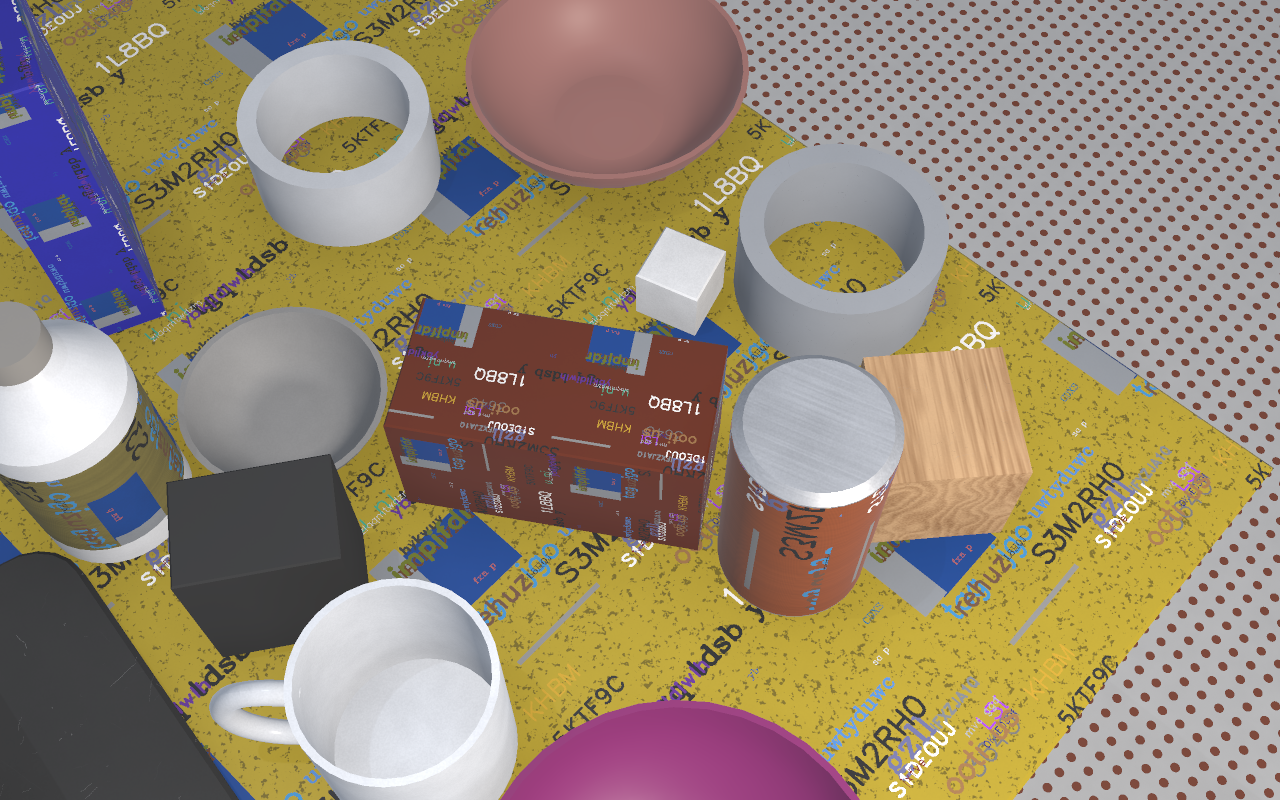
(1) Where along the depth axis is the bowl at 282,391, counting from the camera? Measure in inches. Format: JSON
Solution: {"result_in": 27.1}
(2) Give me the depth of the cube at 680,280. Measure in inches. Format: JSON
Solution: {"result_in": 27.0}
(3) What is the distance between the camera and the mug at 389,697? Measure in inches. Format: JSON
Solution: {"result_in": 24.3}
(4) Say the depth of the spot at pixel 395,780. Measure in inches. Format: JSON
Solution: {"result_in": 20.3}
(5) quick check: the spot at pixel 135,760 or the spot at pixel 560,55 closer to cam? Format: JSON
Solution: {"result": "spot at pixel 135,760"}
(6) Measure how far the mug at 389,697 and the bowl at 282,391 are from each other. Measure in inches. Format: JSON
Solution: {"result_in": 6.4}
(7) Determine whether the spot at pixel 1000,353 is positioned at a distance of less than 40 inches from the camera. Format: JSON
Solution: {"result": true}
